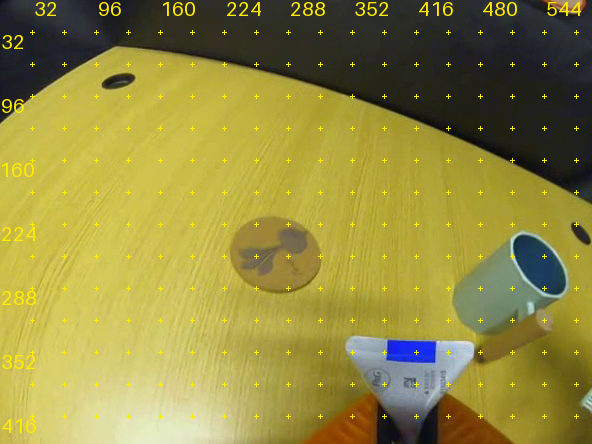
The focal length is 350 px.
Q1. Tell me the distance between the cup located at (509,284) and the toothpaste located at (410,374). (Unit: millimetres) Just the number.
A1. 166

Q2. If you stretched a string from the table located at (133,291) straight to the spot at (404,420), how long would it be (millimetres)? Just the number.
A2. 228

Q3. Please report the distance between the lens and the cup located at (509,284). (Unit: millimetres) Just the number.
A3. 224

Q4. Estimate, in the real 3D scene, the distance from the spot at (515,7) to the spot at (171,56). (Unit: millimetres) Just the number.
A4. 557

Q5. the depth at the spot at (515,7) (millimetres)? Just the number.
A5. 348

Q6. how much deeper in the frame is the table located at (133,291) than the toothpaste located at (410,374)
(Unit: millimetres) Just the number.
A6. 142

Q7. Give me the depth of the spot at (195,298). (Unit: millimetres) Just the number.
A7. 260

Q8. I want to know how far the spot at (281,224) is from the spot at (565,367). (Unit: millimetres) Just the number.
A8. 352

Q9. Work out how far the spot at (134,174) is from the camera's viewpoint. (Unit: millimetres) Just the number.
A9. 334

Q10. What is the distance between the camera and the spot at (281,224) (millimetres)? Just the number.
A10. 326

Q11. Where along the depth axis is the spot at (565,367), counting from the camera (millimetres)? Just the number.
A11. 260

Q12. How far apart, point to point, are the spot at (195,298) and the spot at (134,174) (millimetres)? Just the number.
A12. 168

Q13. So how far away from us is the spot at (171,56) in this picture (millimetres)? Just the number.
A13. 524

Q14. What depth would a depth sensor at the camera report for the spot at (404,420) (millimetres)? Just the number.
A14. 100

